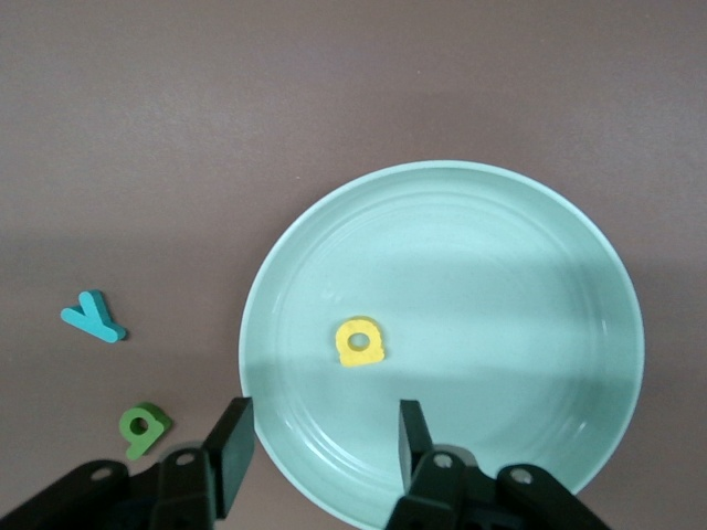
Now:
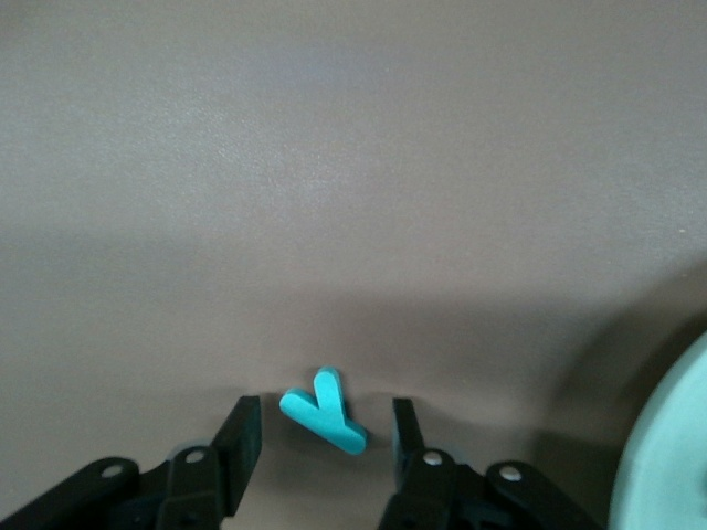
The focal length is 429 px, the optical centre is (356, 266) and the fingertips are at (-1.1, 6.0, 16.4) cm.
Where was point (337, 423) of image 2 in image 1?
[97, 323]
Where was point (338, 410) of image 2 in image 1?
[97, 315]
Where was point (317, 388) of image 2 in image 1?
[81, 302]
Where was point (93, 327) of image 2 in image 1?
out of view
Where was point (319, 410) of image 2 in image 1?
[85, 316]
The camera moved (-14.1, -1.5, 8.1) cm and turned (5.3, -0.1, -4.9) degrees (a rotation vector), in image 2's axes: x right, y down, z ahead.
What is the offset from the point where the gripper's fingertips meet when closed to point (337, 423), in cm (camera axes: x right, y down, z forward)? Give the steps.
Same point in image 1: (97, 323)
Lens distortion: small
Without the rotation = (97, 323) rotated by (-5.3, 0.1, 4.9) degrees = (89, 341)
Parallax in x = 89 - 337 = -248 px
Pixels from centre = 89 - 356 = -267 px
Depth = (focal length * move right - pixels from centre * move ahead) / parallax = (429 * (-14.1) - (-267) * 8.1) / (-248) = (-6048.9 - (-2162.7)) / (-248) = -3886.2 / (-248) = 15.7 cm
Right of the camera = (x - centre x) * depth / focal length = (337 - 356) * 15.7 / 429 = -0.7 cm
Down from the camera = (y - centre y) * depth / focal length = (423 - 266) * 15.7 / 429 = 5.7 cm
From the fingertips = (right, down, depth) - fingertips = (-0.7, 5.7, 15.7) - (-1.1, 6.0, 16.4) = (0.4, -0.3, -0.7) cm
Would closing now pinch that exact spot? yes
